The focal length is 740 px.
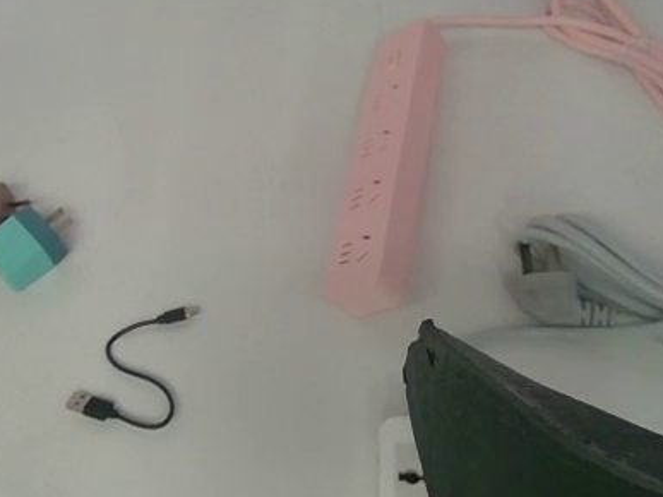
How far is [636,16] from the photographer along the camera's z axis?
0.59m

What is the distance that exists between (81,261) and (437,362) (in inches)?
15.62

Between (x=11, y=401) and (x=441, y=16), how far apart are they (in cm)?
42.2

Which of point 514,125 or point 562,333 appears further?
point 514,125

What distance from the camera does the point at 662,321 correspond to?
1.379 feet

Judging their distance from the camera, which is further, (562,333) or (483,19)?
(483,19)

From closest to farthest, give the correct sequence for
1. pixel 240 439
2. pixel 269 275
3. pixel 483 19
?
pixel 240 439 → pixel 269 275 → pixel 483 19

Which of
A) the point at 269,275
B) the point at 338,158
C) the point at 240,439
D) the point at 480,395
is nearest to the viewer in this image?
the point at 480,395

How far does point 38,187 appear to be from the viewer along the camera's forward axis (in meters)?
0.52

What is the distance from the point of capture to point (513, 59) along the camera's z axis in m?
0.57

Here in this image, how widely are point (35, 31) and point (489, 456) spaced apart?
24.84 inches

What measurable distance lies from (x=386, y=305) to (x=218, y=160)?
175mm

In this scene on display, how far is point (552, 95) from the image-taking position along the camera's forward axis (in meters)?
0.55

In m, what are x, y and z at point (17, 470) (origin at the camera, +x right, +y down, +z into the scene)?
(-0.180, 0.128, 0.400)

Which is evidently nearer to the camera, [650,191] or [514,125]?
[650,191]

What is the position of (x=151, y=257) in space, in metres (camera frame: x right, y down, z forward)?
(-0.121, 0.006, 0.483)

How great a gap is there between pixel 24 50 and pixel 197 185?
23.7cm

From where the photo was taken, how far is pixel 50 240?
1.531 feet

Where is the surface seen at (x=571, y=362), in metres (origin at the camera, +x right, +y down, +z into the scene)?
(0.127, 0.062, 0.430)

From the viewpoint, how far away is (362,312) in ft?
1.47

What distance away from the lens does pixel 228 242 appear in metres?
0.49

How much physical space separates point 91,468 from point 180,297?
12.0cm

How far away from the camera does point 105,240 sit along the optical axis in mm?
493
